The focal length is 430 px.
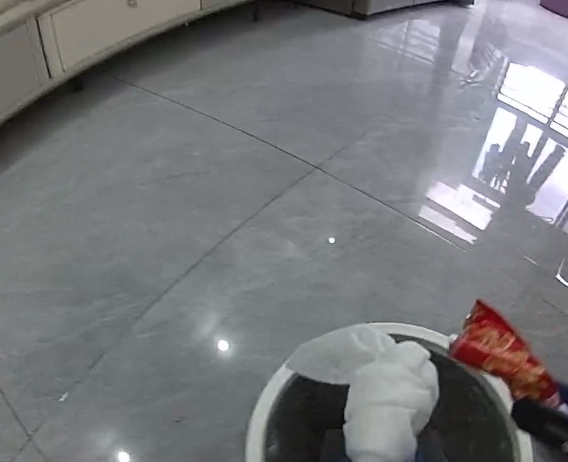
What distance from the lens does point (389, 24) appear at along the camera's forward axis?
171.8cm

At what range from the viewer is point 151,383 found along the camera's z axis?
621 mm

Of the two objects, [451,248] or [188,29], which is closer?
[451,248]

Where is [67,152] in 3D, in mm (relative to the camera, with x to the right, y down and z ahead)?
(-620, -251, 1084)

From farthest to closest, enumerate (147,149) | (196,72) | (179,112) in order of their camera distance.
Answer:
1. (196,72)
2. (179,112)
3. (147,149)

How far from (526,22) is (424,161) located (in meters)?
1.997

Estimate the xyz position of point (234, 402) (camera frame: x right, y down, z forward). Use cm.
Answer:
(-8.2, 24.9, 59.4)

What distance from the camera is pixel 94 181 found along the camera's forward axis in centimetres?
97.6

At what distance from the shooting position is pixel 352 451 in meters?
0.099

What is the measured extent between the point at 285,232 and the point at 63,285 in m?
0.459

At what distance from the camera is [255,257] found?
786mm

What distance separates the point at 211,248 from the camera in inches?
31.65

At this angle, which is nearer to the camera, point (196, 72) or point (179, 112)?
point (179, 112)

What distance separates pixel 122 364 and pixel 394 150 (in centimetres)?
77.2

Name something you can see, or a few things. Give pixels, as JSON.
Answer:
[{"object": "white tissue wad", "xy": [392, 399]}]

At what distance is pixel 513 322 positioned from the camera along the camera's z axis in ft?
2.208

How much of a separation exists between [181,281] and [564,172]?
1034 mm

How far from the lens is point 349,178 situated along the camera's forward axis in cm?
94.0
